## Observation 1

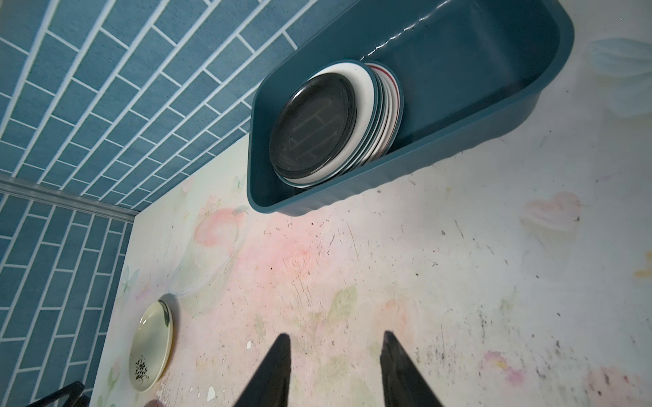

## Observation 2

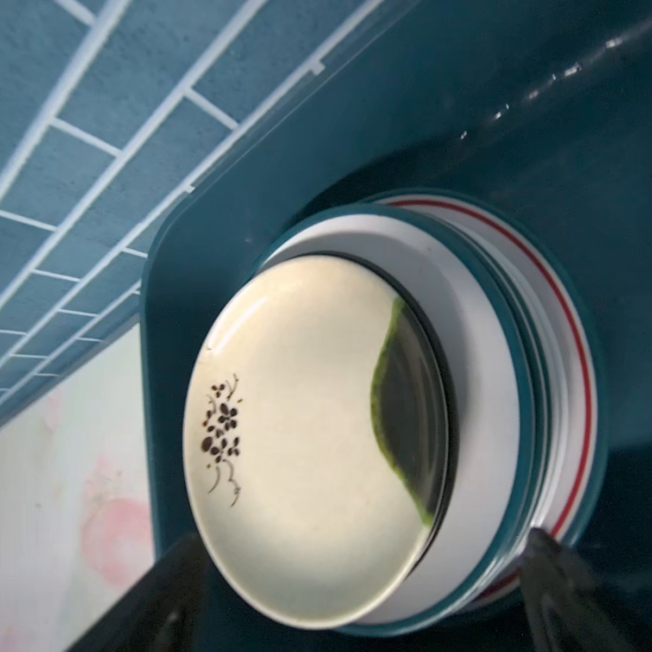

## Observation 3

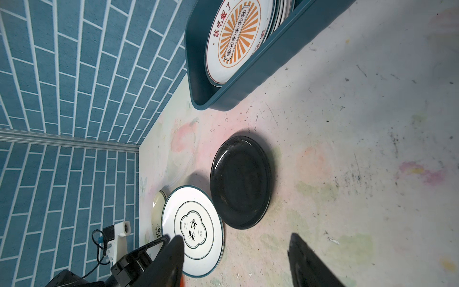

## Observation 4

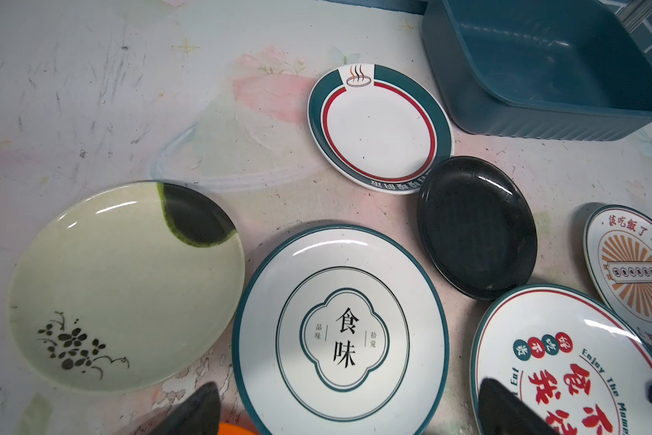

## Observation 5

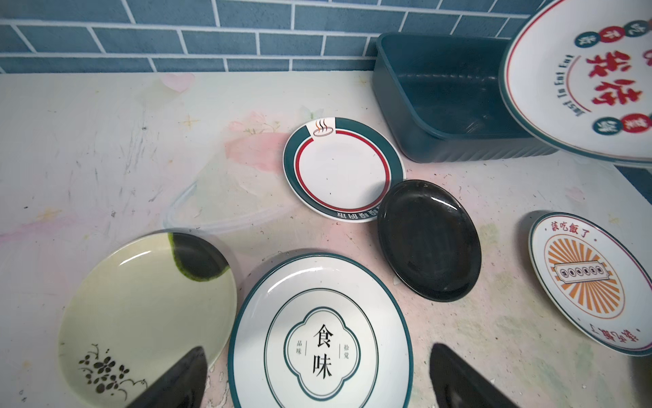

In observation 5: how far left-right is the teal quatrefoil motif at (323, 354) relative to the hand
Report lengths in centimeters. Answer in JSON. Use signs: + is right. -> {"right_cm": 0.8}
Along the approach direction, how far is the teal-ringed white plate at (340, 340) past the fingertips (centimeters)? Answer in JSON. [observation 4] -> {"result_cm": 11.1}
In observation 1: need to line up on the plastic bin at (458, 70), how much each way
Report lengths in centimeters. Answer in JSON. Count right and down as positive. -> {"right_cm": 16.1, "down_cm": -10.7}
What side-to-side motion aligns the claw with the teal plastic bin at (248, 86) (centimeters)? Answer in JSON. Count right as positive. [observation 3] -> {"right_cm": 3.0}
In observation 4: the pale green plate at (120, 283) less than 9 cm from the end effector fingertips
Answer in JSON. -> {"result": false}
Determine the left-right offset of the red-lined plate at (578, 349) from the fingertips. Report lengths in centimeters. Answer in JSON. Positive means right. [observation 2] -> {"right_cm": 8.8}
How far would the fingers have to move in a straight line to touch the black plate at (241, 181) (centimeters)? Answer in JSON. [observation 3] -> {"result_cm": 20.3}
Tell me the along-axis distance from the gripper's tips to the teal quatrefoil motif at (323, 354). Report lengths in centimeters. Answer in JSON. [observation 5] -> {"result_cm": 9.6}
